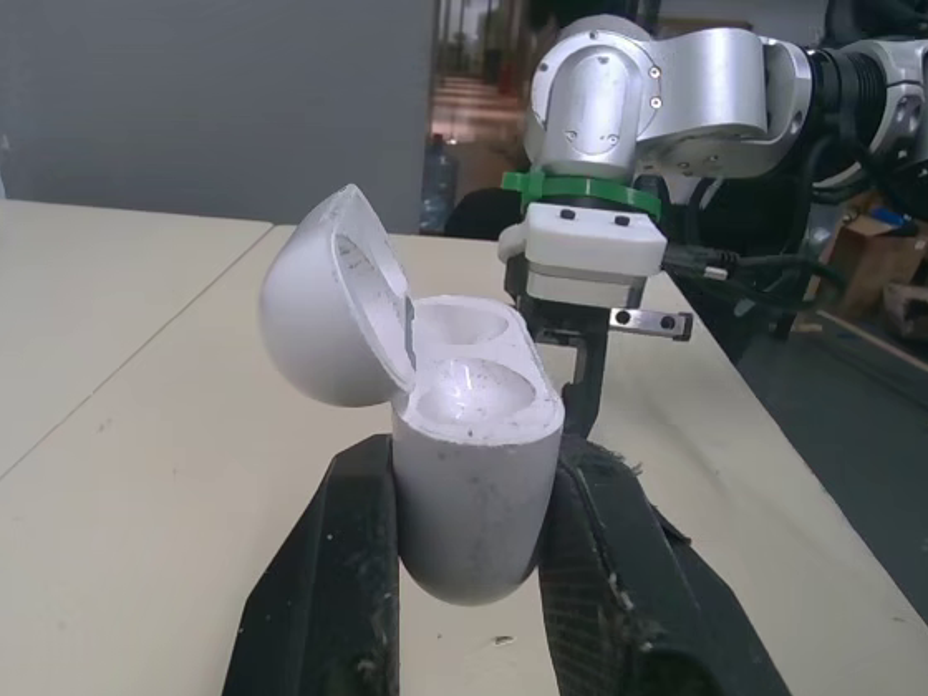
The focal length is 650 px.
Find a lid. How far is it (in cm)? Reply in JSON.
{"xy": [335, 305], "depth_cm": 7.0}
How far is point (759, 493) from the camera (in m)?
0.314
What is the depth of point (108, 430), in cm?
32.6
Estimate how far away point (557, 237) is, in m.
0.240
